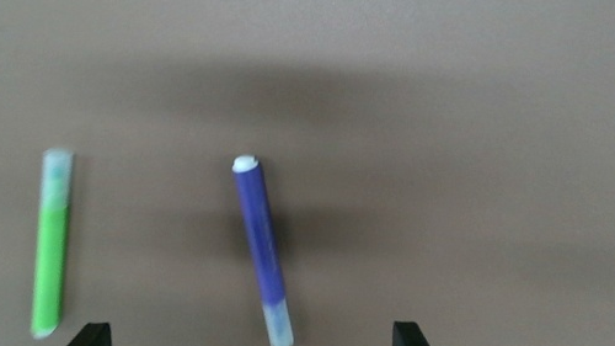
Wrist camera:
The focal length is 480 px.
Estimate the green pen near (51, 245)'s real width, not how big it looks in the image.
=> 0.019 m
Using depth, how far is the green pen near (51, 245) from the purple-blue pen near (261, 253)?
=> 0.137 m
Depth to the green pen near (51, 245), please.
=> 0.306 m
